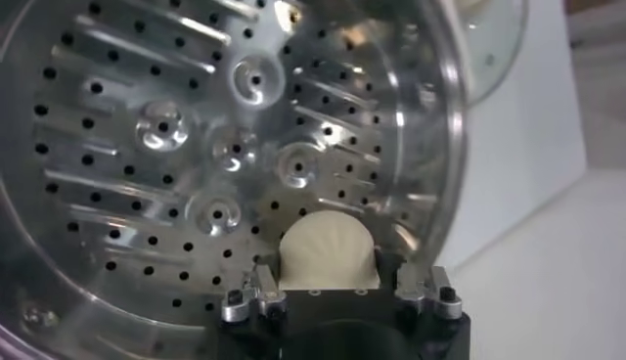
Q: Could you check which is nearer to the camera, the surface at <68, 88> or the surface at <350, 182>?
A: The surface at <68, 88>
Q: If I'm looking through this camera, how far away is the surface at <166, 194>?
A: Around 23.1 centimetres
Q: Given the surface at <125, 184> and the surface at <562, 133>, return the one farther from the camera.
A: The surface at <562, 133>
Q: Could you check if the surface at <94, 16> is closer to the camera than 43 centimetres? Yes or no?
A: Yes
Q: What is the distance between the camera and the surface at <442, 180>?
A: Around 23.5 centimetres
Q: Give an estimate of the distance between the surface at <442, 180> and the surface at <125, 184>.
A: Around 22.3 centimetres
